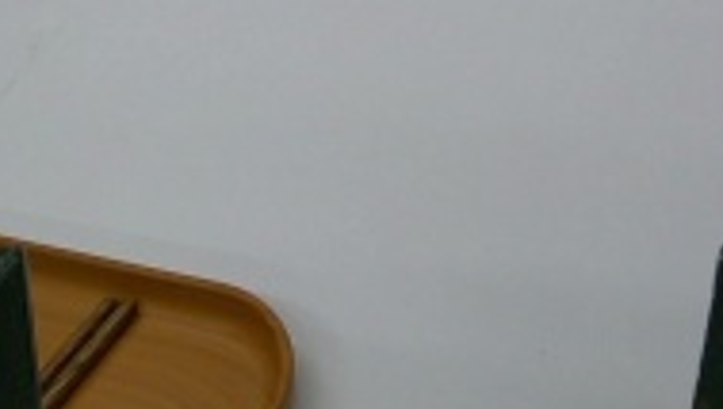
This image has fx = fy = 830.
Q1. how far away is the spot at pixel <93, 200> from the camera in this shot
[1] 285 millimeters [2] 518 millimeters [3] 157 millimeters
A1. 1

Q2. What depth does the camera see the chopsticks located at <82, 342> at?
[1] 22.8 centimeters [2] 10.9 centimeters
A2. 1

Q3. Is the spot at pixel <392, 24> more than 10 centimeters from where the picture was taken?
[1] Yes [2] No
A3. 1

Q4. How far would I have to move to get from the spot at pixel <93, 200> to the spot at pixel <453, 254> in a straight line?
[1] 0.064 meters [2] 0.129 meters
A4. 2

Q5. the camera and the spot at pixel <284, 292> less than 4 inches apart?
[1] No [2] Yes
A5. 1

